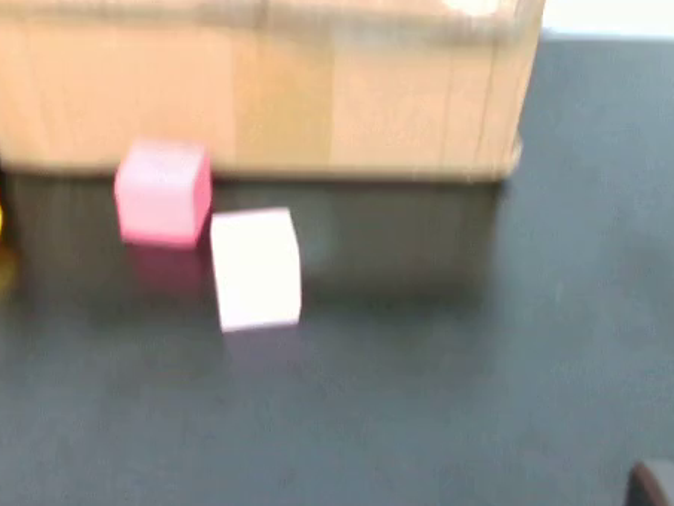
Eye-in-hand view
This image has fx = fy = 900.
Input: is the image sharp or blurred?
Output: It's blurred.
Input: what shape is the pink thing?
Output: It's a cube-like block.
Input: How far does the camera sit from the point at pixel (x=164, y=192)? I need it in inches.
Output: 17.9
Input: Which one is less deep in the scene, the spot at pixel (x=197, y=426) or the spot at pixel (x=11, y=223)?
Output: spot at pixel (x=197, y=426)
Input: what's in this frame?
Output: A blurry view of a pink block and a white block on a dark surface in front of a cardboard box, with bits of other objects at the left edge and bottom right corner.
